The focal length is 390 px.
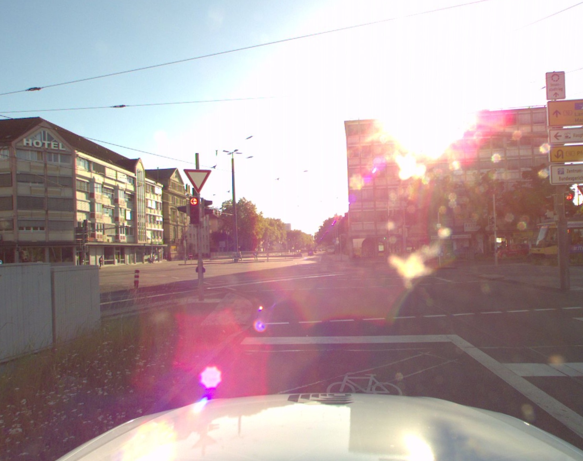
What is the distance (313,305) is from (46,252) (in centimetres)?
5481

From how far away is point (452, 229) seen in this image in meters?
52.6

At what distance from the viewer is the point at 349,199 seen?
5516 cm

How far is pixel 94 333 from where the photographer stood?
528 cm

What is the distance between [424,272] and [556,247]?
13.8m

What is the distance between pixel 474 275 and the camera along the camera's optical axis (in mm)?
18104

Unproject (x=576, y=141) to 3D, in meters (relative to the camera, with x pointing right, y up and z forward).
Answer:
(9.41, 2.88, 12.29)

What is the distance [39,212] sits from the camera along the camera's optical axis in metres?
53.2

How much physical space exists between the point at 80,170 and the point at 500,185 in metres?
56.5

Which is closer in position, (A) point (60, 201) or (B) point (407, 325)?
(B) point (407, 325)

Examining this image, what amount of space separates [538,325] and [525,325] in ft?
0.72

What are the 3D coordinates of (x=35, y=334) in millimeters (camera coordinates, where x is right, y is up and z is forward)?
(-3086, -1261, 4902)

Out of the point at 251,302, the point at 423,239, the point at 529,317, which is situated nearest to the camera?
the point at 529,317

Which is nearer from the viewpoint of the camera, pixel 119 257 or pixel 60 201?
pixel 60 201

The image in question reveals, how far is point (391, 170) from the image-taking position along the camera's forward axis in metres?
54.3

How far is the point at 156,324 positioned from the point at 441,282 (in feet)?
42.1

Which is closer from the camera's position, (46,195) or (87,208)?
(46,195)

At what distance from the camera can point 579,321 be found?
716 centimetres

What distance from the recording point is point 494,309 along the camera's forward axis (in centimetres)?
885

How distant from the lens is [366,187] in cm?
5480

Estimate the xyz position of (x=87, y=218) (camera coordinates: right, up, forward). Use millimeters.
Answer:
(-29679, 1669, 59350)

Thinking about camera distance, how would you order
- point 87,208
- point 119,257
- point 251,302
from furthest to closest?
1. point 119,257
2. point 87,208
3. point 251,302

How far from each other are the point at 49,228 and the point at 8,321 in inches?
2247
